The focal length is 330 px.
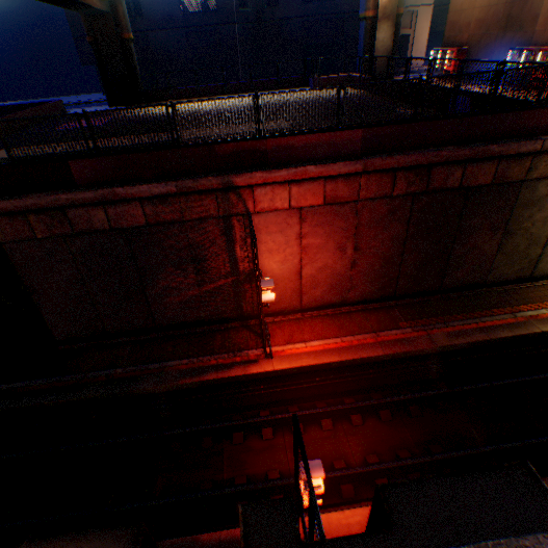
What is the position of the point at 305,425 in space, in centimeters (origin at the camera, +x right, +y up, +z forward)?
(103, -514, 1145)

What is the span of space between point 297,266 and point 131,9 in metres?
36.8

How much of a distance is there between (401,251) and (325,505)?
8962 mm

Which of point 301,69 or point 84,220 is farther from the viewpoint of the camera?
point 301,69

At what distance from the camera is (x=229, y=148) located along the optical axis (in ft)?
33.4

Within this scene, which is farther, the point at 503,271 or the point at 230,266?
the point at 503,271

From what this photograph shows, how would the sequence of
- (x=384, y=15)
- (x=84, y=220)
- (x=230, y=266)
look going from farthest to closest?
(x=384, y=15) → (x=230, y=266) → (x=84, y=220)

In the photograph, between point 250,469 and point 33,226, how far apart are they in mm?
10302

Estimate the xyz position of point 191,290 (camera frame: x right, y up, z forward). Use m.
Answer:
(-3.19, -0.65, 12.72)

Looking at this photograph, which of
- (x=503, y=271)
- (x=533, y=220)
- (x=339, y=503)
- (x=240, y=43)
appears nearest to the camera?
(x=339, y=503)

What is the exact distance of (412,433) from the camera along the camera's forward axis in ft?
36.5

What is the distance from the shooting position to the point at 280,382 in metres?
12.3

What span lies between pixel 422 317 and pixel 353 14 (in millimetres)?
36886

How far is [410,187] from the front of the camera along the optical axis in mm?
11676

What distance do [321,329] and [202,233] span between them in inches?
238

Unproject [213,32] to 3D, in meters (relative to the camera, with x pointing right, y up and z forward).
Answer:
(-6.46, 25.68, 34.63)

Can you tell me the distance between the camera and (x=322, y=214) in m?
11.8

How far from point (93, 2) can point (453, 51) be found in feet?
82.7

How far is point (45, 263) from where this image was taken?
1114 centimetres

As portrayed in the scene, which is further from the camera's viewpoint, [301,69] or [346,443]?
[301,69]

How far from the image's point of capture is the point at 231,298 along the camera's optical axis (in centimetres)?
1324

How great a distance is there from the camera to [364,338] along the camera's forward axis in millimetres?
12948

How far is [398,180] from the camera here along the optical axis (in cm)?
1145
